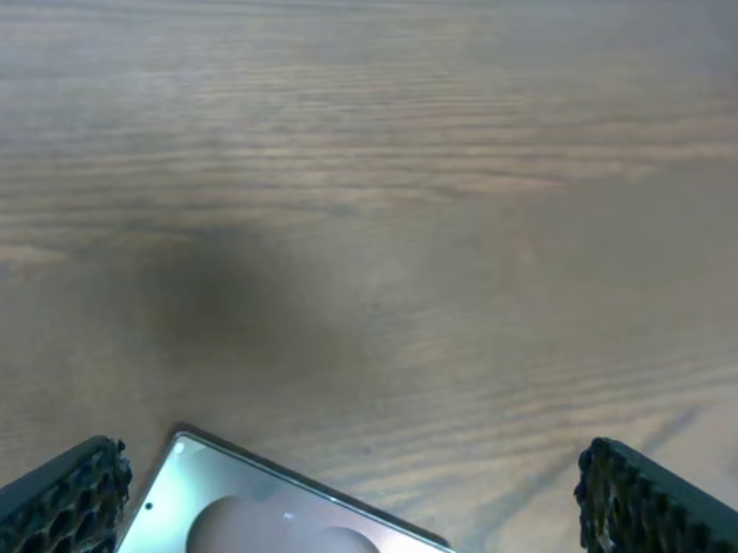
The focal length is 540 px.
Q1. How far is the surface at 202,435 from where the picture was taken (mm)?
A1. roughly 290 millimetres

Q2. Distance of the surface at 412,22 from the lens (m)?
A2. roughly 0.460 metres

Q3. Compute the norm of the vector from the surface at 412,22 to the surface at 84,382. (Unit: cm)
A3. roughly 37.5 centimetres

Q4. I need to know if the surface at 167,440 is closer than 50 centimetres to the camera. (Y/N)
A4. Y

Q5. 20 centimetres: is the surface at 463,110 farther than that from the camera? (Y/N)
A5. Y

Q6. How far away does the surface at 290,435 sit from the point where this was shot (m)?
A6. roughly 0.299 metres

